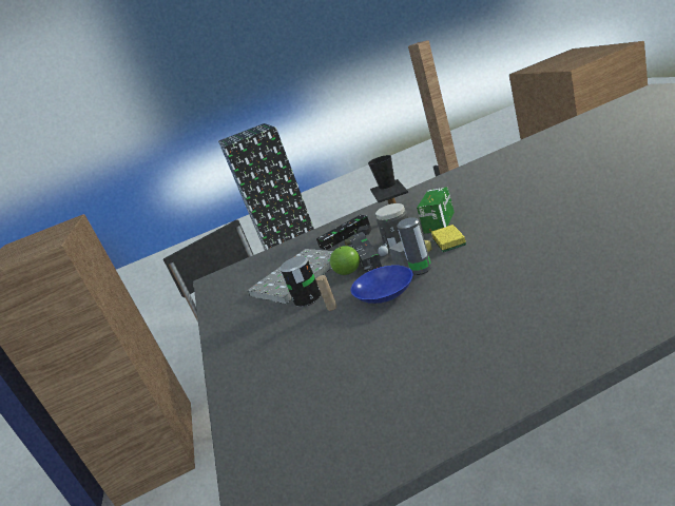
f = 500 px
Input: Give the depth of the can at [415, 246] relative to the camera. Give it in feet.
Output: 3.9 ft
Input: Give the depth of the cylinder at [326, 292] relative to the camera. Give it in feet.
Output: 3.9 ft
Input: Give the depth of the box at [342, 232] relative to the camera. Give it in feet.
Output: 5.2 ft
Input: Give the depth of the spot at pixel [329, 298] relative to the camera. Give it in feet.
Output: 3.9 ft
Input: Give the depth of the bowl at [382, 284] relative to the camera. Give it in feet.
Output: 4.0 ft
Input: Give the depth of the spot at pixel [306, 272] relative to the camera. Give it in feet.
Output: 4.1 ft
